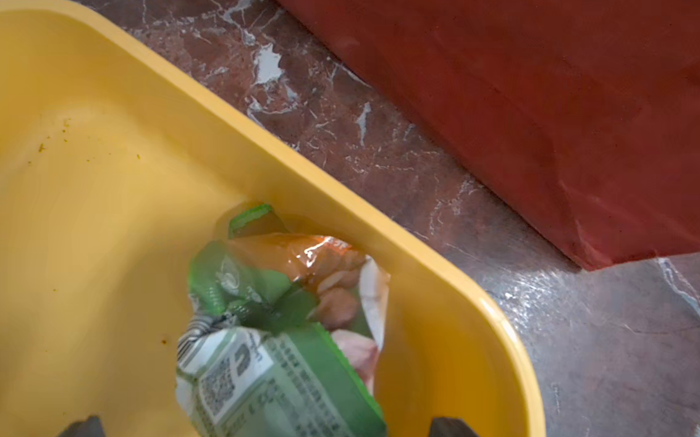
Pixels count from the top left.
Operator: Pixel <518, 54> is how far from the camera? A rough figure will do.
Robot: 150 millimetres.
Operator: Out of pixel <50, 134> and pixel <310, 202>, which is closer in?
Robot: Pretty sure it's pixel <310, 202>.
Operator: Quick one: depth of pixel <492, 418>? A rough figure will do.
Robot: Pixel <492, 418> sits about 151 millimetres away.
Operator: Quick one: depth of pixel <656, 249>? A rough figure will do.
Robot: Pixel <656, 249> sits about 186 millimetres away.
Operator: dist pixel <518, 54> to pixel <50, 134>? A rough figure will do.
Robot: approx 196 millimetres
Operator: How far away from the viewer does pixel <414, 352> sit? A rough figure will do.
Robot: Roughly 186 millimetres.
